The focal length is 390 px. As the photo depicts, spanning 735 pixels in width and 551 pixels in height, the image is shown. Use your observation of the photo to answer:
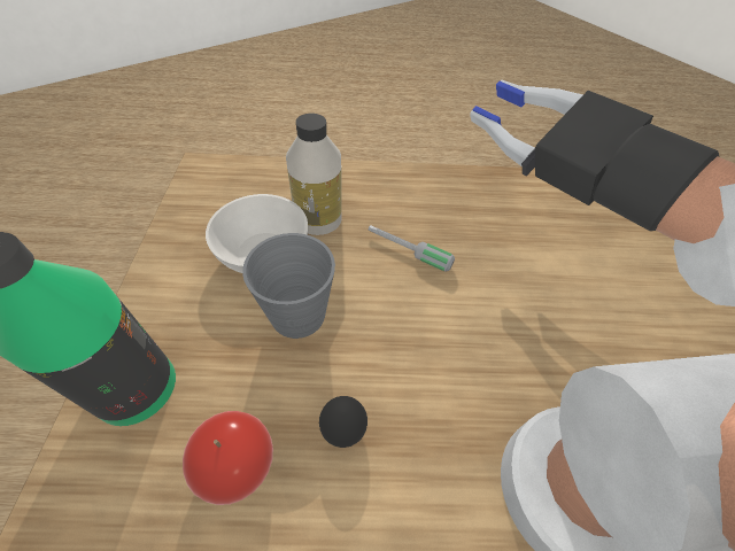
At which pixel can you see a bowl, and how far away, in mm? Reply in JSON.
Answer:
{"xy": [250, 226], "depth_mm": 460}

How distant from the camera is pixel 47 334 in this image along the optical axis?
0.228 metres

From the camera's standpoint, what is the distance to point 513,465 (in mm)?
296

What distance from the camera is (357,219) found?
49.1 centimetres

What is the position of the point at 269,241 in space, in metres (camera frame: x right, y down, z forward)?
(-0.090, -0.031, 0.359)

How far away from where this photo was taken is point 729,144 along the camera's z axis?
72.44 inches

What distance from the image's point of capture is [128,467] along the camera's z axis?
0.312 metres

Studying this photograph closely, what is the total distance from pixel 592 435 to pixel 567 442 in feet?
0.086

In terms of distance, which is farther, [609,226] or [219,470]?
[609,226]

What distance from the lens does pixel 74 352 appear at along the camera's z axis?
0.789ft

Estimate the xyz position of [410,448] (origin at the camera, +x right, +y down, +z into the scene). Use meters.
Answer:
(0.036, 0.145, 0.330)

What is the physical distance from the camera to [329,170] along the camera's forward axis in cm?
40.4

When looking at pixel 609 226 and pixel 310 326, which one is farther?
pixel 609 226

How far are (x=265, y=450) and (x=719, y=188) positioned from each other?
37.8 centimetres

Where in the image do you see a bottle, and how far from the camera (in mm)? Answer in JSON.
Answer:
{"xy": [316, 175], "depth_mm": 402}

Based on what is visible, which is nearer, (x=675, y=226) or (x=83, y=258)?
(x=675, y=226)

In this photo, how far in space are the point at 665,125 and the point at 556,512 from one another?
2.286 metres

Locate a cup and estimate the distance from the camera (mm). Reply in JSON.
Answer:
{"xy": [291, 279], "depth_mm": 401}

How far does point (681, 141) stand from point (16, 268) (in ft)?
1.479

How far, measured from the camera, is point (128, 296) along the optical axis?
16.06 inches
